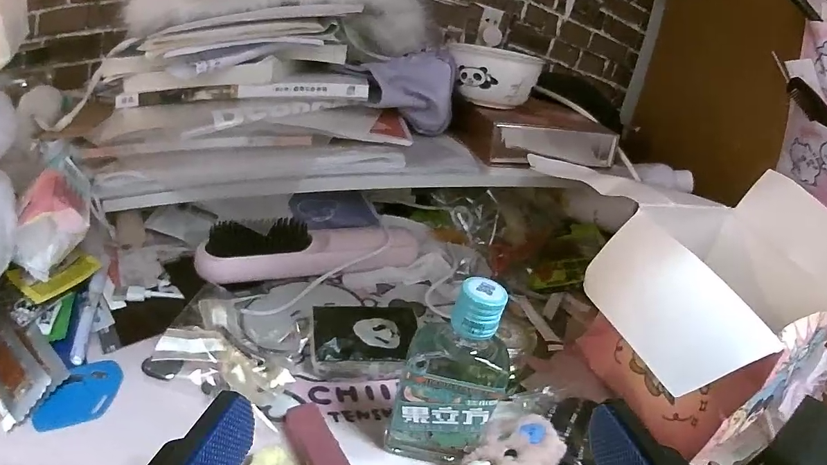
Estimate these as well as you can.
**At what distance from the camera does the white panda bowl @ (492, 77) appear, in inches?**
15.7 inches

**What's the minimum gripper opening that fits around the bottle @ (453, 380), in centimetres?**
5.0 centimetres

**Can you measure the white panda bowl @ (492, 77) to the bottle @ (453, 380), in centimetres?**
33.3 centimetres

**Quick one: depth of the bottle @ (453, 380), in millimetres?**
191 millimetres

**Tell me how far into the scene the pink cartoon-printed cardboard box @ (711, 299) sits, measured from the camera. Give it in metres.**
0.201 metres

